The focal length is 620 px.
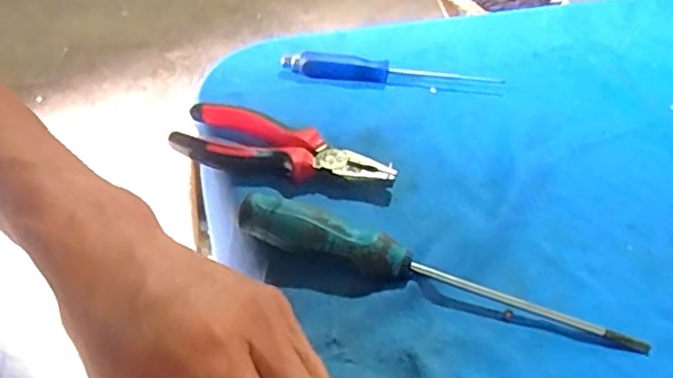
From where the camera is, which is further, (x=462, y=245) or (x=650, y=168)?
(x=650, y=168)

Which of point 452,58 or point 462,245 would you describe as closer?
point 462,245

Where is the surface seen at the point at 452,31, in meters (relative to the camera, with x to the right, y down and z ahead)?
(0.118, -0.160, 0.632)

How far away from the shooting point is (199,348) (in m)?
0.217

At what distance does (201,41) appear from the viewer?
1734mm

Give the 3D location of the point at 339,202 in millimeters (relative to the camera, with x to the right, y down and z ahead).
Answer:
(2, 9, 428)

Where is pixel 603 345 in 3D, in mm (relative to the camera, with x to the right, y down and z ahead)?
(156, 91, 356)

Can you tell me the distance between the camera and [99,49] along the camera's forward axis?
1.738 metres

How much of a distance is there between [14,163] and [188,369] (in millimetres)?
142

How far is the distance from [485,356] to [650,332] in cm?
10.5

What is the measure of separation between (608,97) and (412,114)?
184 millimetres

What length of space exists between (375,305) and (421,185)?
0.116 m

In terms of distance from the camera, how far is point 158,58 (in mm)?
1699

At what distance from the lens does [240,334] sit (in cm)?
22.8

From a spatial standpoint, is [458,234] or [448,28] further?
[448,28]

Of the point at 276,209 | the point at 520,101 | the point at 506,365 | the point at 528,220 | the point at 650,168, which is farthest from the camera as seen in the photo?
the point at 520,101

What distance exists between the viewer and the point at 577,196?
0.452 meters

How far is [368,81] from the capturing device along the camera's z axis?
53.8cm

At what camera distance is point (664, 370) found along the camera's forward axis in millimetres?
347

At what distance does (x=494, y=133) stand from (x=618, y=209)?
0.368 ft

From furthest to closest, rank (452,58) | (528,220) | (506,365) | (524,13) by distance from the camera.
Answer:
(524,13) > (452,58) > (528,220) > (506,365)

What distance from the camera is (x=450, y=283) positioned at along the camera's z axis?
1.228 ft

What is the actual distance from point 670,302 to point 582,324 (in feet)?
0.225
